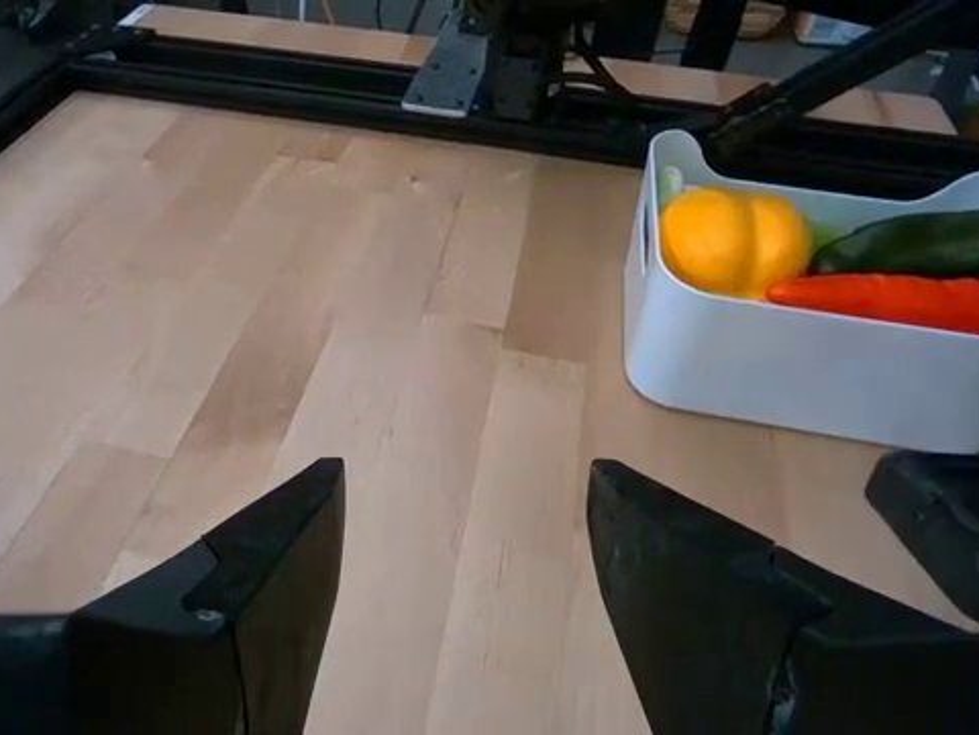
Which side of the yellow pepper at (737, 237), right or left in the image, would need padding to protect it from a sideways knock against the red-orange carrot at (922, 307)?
Right.
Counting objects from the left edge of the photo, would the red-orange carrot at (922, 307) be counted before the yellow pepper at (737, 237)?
No.
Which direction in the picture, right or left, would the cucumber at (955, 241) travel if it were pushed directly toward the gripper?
Left.
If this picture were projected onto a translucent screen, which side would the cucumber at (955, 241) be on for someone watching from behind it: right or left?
Left.
